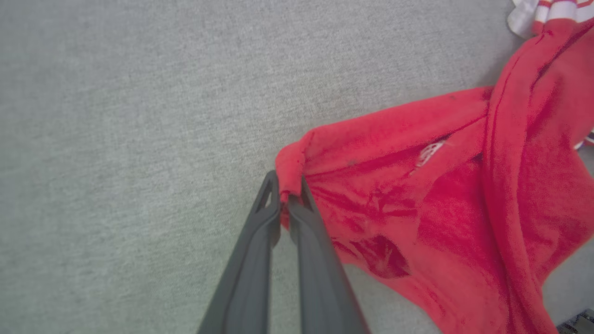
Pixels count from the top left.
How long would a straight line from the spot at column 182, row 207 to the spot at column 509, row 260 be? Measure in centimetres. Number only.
18.0
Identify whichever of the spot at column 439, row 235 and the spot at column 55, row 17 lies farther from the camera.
spot at column 55, row 17
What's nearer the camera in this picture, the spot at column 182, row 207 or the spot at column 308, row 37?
spot at column 182, row 207
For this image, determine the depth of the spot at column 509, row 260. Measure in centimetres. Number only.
11.6
